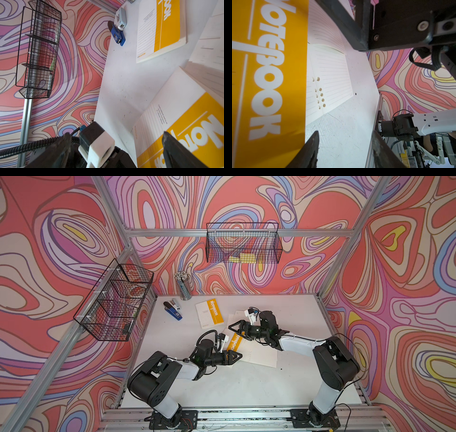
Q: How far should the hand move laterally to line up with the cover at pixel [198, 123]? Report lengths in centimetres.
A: 10 cm right
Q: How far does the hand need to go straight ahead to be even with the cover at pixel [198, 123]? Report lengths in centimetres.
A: 2 cm
